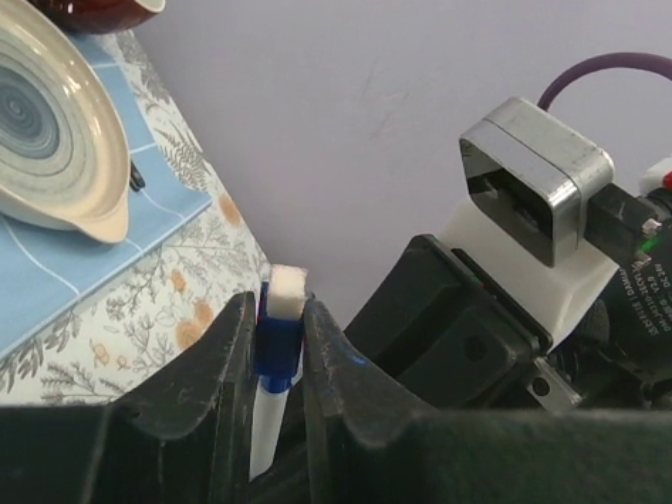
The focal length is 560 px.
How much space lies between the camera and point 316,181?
2.231 feet

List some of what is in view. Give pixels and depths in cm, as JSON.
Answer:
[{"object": "dark blue pen cap", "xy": [279, 351], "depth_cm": 14.1}]

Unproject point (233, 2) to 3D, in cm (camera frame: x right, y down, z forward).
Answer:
(-11.7, -28.6, 62.4)

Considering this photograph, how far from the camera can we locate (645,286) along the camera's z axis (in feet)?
0.739

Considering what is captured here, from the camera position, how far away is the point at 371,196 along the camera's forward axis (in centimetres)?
67.9

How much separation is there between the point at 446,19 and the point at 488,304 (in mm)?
497

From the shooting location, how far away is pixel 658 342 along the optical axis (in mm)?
223

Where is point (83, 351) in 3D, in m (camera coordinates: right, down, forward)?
(-0.162, 0.064, 0.343)

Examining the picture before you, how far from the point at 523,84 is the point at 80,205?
475 millimetres

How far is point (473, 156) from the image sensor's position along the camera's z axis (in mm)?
180

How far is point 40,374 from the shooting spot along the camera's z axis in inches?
12.00

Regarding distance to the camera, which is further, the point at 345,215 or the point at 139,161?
the point at 345,215

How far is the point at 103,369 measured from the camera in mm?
352

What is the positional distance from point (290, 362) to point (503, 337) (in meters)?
0.076

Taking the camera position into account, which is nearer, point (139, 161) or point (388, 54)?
point (139, 161)

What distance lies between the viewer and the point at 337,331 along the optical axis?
4.59 inches

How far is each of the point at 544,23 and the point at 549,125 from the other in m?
0.491

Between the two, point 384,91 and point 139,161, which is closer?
point 139,161
